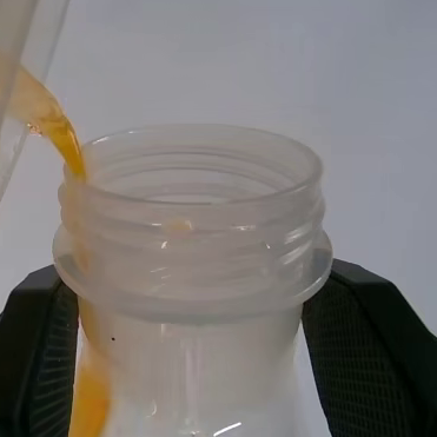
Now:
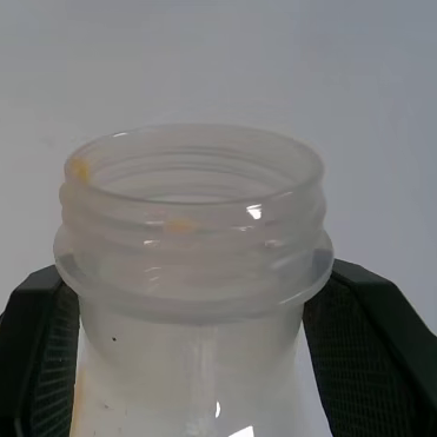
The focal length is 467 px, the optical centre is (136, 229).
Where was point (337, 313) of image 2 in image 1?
on the gripper
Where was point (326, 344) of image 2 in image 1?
on the gripper
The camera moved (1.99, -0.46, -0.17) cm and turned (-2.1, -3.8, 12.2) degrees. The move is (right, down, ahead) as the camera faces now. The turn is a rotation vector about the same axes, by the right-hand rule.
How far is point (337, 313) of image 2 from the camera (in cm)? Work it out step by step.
Match in image 1: it moves with the camera, so can't triangulate
Estimated depth: about 7.8 cm
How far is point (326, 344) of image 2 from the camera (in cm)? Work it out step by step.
Match in image 1: it moves with the camera, so can't triangulate
Estimated depth: about 8.0 cm
